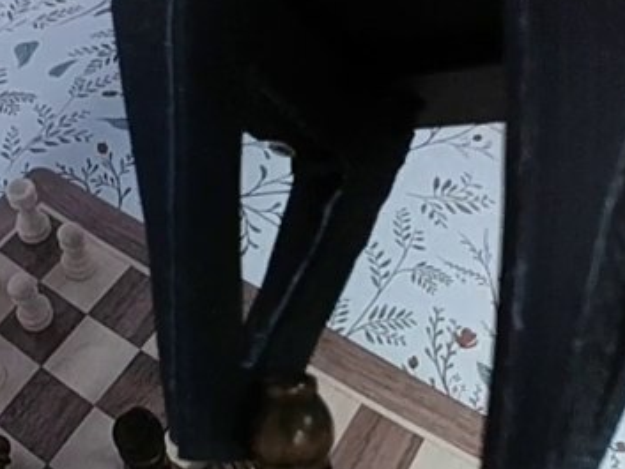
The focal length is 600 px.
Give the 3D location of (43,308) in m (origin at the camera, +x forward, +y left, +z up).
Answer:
(0.234, 0.112, -0.030)

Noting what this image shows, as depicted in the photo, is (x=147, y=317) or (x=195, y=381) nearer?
(x=195, y=381)

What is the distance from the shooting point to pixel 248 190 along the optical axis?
33.3 cm

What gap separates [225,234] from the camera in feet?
0.284

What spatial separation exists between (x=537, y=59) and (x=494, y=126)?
1.209 feet

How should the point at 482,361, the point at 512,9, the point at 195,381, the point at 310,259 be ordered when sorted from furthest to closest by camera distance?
the point at 482,361 > the point at 310,259 > the point at 195,381 > the point at 512,9

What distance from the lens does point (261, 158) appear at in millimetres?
348

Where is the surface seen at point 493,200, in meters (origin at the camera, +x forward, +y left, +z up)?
(0.354, -0.109, 0.021)

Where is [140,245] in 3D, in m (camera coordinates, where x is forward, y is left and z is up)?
(0.269, 0.079, -0.005)

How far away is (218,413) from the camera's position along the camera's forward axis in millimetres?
85

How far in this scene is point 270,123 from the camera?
4.16 inches

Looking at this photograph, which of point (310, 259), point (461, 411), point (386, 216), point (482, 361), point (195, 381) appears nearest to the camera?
point (195, 381)

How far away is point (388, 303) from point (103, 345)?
140 mm

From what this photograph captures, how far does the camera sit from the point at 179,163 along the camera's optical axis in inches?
3.21

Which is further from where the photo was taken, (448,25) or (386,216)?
(386,216)

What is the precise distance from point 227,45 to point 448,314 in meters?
0.237

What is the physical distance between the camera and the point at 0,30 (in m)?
0.401

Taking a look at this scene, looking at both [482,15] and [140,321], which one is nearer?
[482,15]

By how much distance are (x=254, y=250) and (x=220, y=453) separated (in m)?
0.225

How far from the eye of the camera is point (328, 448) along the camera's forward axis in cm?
8.3

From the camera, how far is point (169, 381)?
0.081m

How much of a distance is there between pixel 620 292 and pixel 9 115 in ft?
1.230

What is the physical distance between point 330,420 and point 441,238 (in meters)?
0.255
